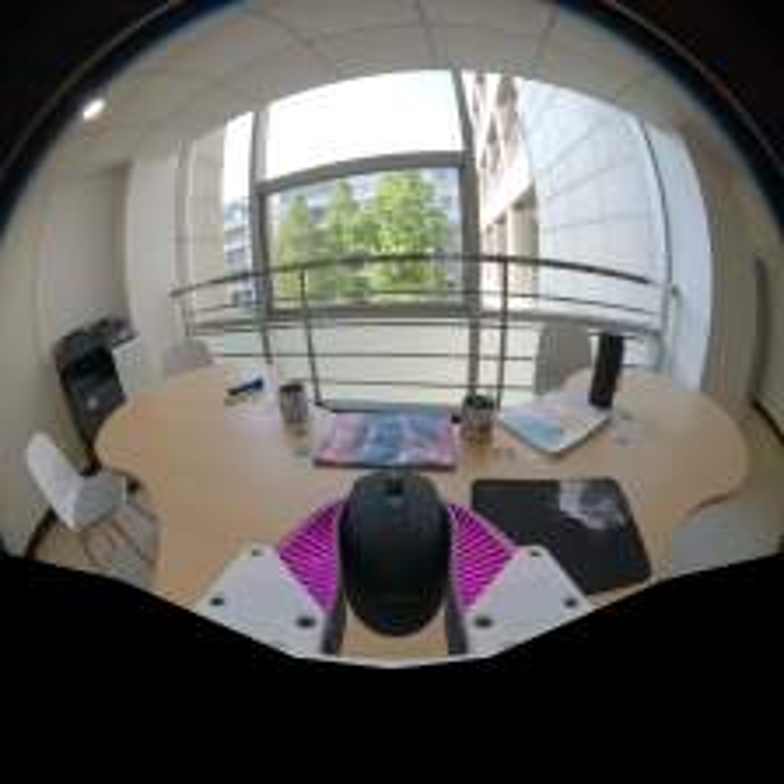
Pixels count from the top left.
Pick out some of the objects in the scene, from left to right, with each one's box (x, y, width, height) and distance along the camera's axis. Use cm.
white chair: [161, 340, 53, 38]; 151.2 cm
mug: [276, 382, 32, 42]; 71.0 cm
red and blue magazine: [315, 413, 140, 56]; 65.6 cm
mug: [462, 396, 32, 45]; 59.4 cm
black mouse pad: [472, 480, 179, 115]; 36.7 cm
white magazine: [497, 388, 115, 67]; 65.6 cm
white chair: [532, 322, 60, 74]; 137.8 cm
black bottle: [588, 332, 35, 78]; 65.5 cm

